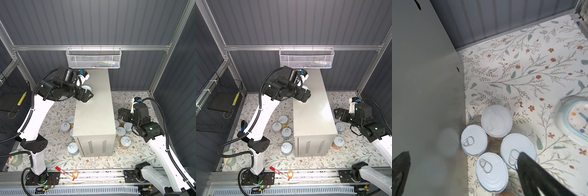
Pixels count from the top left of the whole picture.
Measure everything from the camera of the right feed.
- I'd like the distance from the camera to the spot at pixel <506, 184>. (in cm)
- 25.3 centimetres
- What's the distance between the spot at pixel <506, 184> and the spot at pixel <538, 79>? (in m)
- 0.299 metres
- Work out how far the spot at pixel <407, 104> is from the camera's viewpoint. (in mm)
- 136 millimetres
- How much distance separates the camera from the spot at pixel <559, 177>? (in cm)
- 30.3 centimetres
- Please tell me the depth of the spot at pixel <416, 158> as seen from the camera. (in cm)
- 13.8 centimetres
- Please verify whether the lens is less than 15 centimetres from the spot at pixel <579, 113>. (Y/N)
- N
